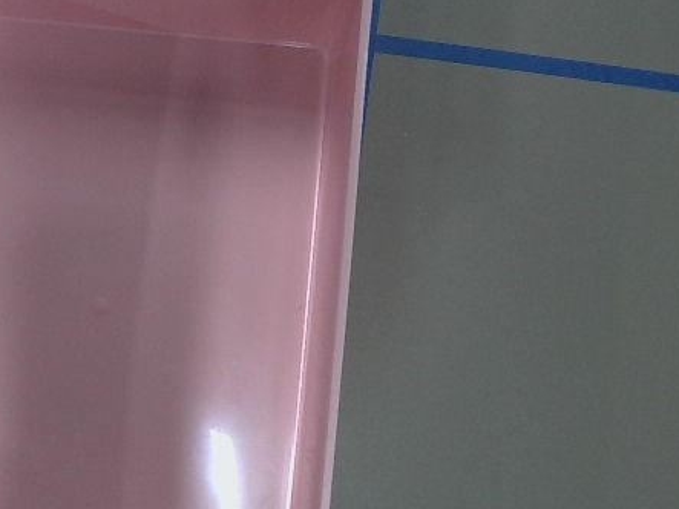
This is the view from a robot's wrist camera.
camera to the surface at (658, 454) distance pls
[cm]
40.7 cm
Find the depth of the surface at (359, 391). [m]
0.394 m
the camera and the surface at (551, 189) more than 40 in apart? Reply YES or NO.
NO
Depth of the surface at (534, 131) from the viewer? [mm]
398 mm
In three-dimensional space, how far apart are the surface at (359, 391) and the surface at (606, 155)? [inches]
7.5 in
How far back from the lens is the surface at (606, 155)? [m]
0.402 m
